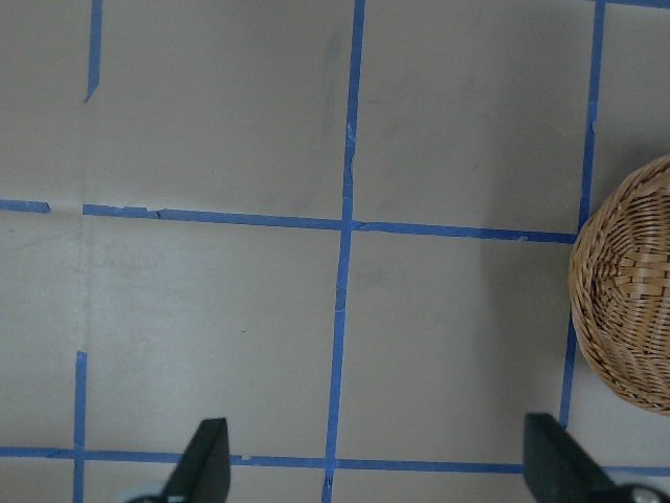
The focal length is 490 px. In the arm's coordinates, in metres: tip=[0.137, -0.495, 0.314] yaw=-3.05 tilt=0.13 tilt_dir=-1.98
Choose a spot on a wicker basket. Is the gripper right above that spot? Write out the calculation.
Wicker basket: at (620, 259)
Going straight down, the gripper lands at: (331, 310)
Error right in the picture ~ 0.283 m
Error up in the picture ~ 0.043 m
Picture right, in the arm's axes = (cos(yaw), sin(yaw)) = (cos(-3.05), sin(-3.05)) = (-0.996, -0.091)
Picture up, in the arm's axes = (-sin(yaw), cos(yaw)) = (0.091, -0.996)
Move = error right * picture right + error up * picture up = 0.283 * (-0.996, -0.091) + 0.043 * (0.091, -0.996) = (-0.278, -0.069) m
Target = tip + move = (0.137, -0.495) + (-0.278, -0.069) = (-0.141, -0.564) m
Distance to move = sqrt((-0.278)**2 + (-0.069)**2) = 0.286 m
Lined up (within 0.02 m)? 0.286 >= 0.02, so no
